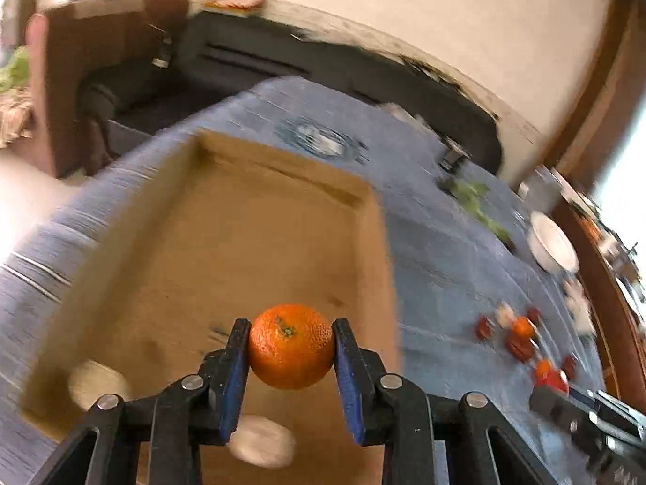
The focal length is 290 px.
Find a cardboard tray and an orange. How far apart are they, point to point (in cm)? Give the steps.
Cardboard tray: pixel (237, 229), depth ≈ 24.6 cm
Orange: pixel (292, 343), depth ≈ 10.1 cm
Difference in the image plane ≈ 7.0 cm
Depth difference = 24.6 - 10.1 = 14.5 cm
Total distance = √(difference in the image plane² + depth difference²) = √(7.0² + 14.5²) = 16.1 cm
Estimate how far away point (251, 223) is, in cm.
25.5
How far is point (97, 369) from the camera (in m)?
0.120
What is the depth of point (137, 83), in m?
1.016
